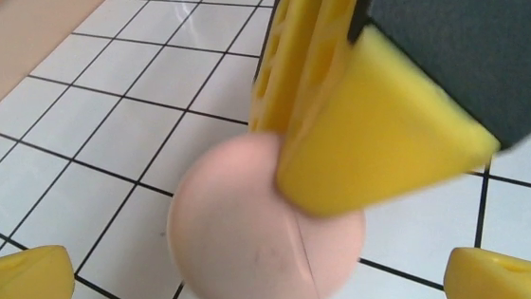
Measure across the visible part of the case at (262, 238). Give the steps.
Actual size ≈ 4.6 cm
Edge pixels: (187, 173), (330, 297)
Size in pixels = √((330 − 187)² + (297 − 173)²) = 189 px
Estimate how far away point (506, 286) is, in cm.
6.9
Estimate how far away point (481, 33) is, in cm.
6.3
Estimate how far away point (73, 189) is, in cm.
39.6
